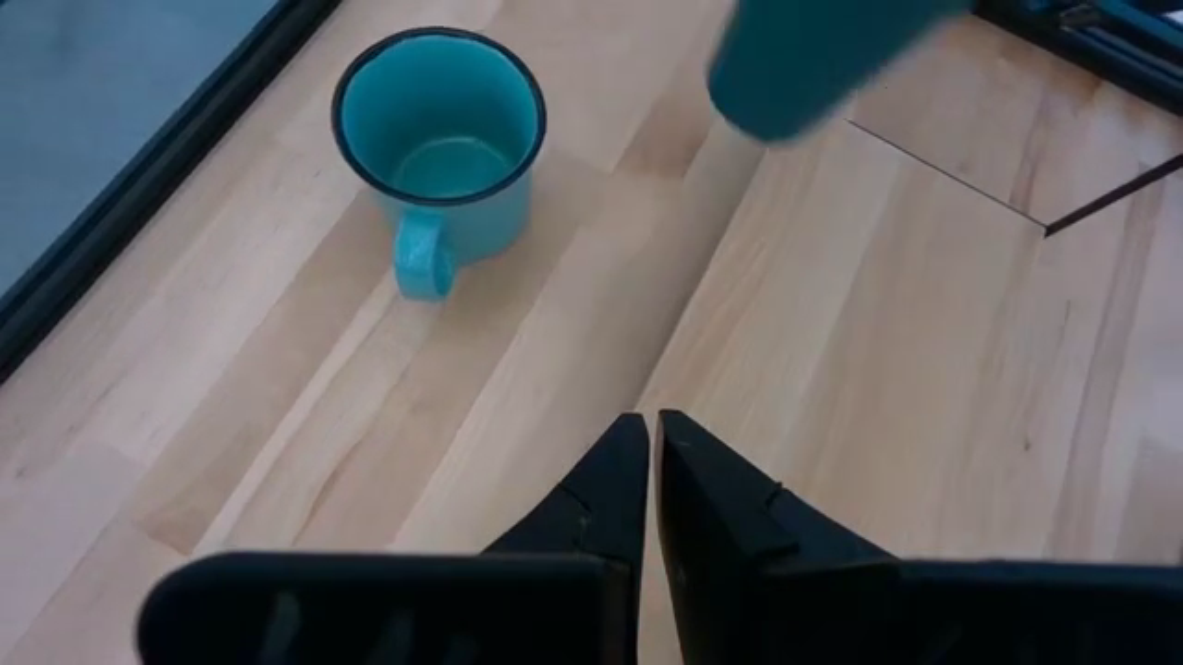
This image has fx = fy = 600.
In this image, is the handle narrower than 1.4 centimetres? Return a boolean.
False
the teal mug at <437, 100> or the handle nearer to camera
The handle.
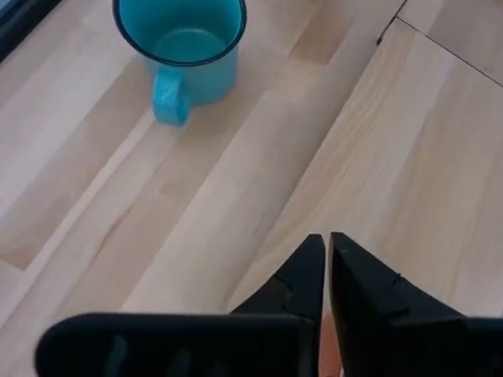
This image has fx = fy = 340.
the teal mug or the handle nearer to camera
The handle.
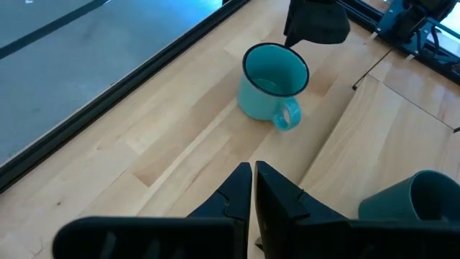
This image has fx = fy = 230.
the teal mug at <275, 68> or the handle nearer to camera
The handle.
